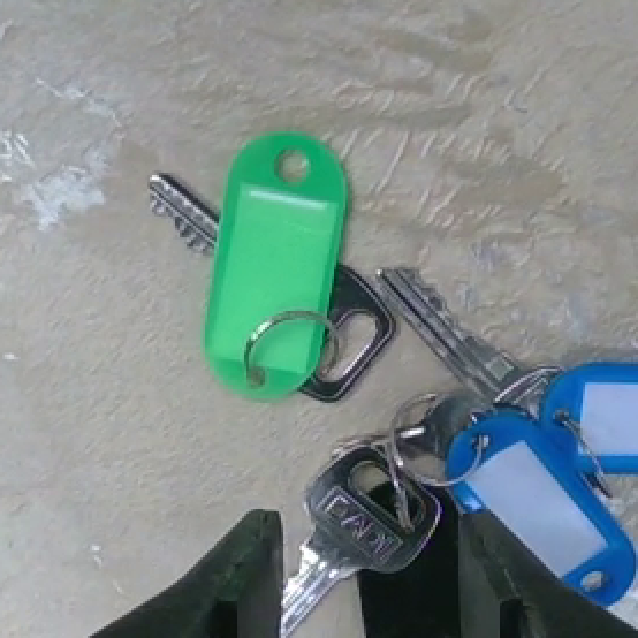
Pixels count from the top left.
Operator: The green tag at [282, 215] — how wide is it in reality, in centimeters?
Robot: About 2.2 cm.
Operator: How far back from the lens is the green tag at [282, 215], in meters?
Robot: The green tag at [282, 215] sits about 0.164 m away.
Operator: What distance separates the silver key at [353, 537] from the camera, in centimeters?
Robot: Around 17.9 cm.
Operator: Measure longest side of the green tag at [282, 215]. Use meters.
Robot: I make the green tag at [282, 215] about 0.049 m.
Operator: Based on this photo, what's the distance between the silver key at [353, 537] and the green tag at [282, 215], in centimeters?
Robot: About 6.3 cm.
